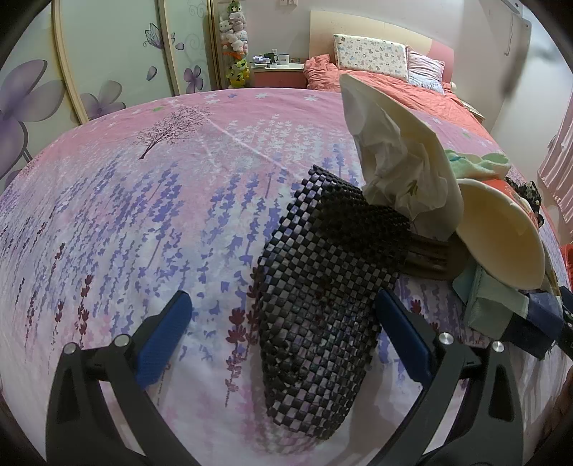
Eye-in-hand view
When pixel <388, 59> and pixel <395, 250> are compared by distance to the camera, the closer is pixel <395, 250>.
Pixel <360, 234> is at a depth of 12.8cm.
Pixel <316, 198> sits 14.2cm from the camera.
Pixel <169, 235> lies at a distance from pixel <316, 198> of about 10.3cm.
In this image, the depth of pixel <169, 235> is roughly 13.7cm.
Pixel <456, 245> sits 11.3cm from the camera.
